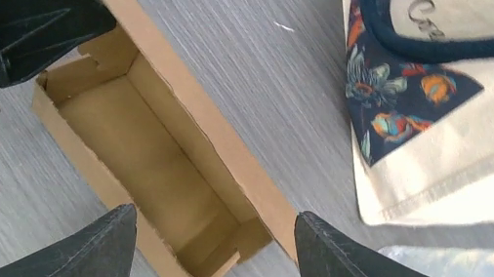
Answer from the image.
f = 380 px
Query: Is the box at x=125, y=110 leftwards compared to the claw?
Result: Yes
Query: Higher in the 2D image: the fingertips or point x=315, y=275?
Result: The fingertips
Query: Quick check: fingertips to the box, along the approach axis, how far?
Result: 168 mm
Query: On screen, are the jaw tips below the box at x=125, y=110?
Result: Yes
